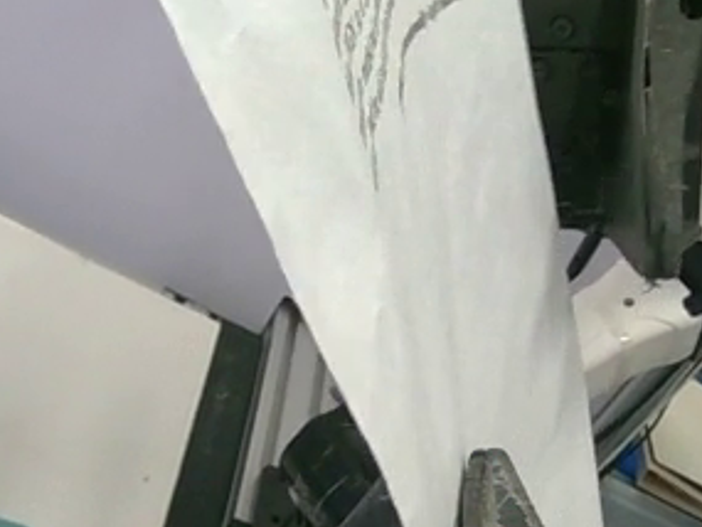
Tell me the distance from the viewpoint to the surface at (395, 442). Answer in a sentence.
Its depth is about 10.7 centimeters.
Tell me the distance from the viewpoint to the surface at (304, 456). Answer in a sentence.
Its depth is about 60.6 centimeters.
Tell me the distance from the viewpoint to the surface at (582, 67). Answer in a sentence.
Its depth is about 29.4 centimeters.
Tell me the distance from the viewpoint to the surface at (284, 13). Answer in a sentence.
Its depth is about 9.8 centimeters.
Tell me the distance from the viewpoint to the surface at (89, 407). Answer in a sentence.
Its depth is about 71.0 centimeters.
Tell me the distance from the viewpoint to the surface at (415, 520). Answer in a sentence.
Its depth is about 10.0 centimeters.
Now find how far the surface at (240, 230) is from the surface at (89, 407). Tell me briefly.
roughly 22.5 centimeters
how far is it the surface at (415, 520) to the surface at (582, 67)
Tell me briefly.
roughly 21.7 centimeters
